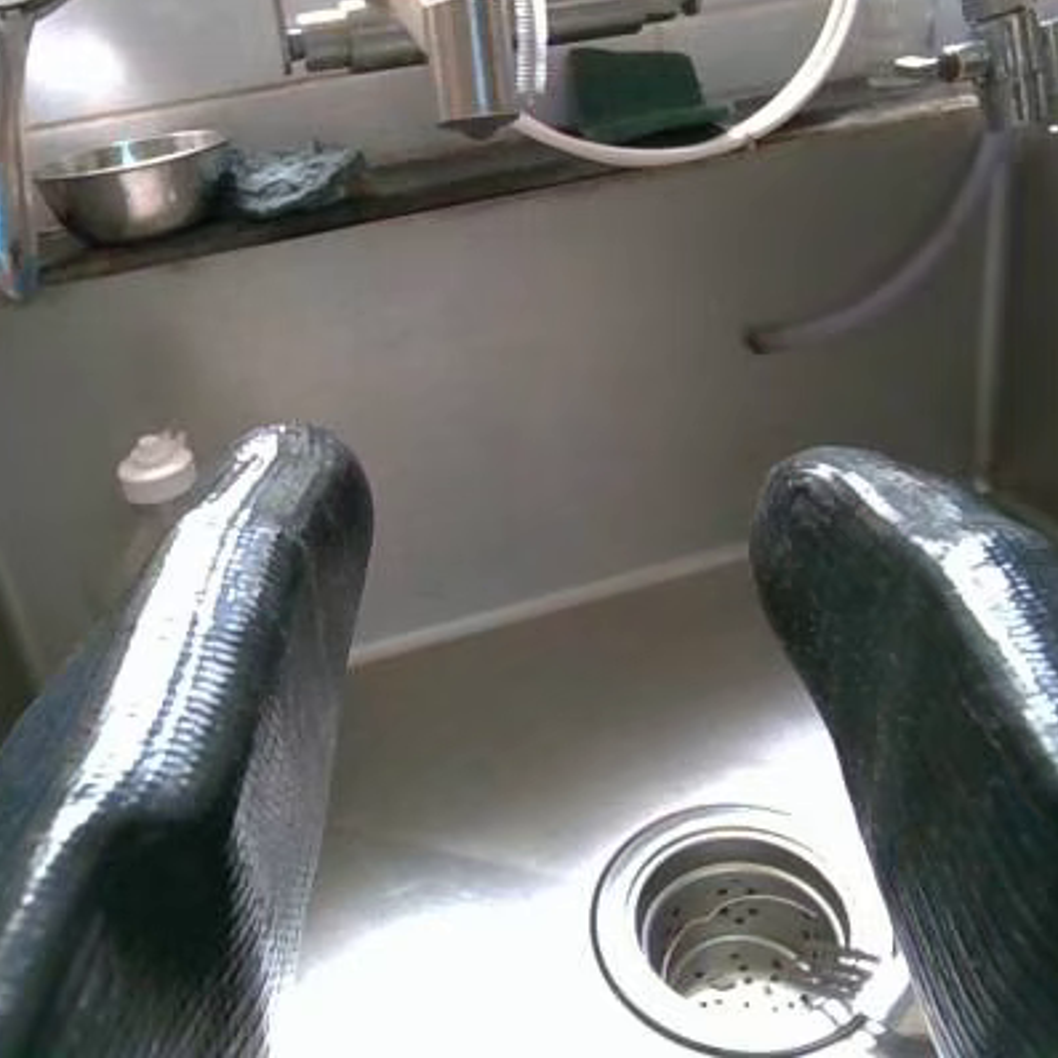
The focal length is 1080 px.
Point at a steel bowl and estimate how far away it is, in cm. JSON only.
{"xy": [134, 190], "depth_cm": 45.3}
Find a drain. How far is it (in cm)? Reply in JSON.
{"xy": [726, 931], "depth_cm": 41.8}
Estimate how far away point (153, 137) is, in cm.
49.6
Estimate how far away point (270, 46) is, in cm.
49.7
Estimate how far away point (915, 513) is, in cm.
8.1
